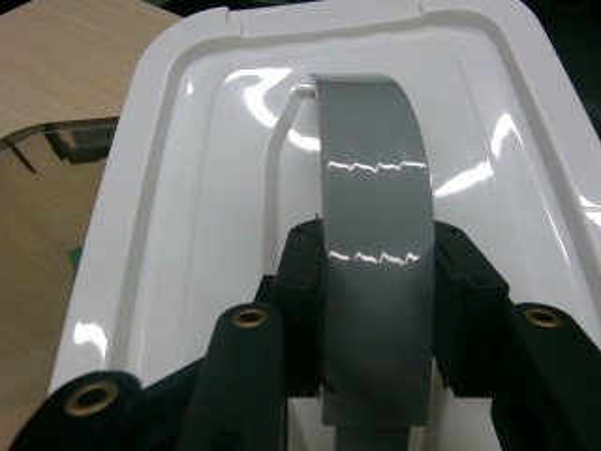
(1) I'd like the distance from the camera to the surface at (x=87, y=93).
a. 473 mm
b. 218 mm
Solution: a.
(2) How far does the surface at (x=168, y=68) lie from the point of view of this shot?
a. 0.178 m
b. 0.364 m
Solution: a.
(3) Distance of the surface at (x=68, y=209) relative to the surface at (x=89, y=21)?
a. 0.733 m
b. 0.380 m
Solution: b.
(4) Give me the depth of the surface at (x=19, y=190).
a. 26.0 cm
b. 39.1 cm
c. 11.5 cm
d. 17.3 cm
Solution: a.
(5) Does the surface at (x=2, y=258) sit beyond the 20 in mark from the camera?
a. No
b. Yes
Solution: a.
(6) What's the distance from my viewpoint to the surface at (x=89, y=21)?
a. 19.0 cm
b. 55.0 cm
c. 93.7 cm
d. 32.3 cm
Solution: b.
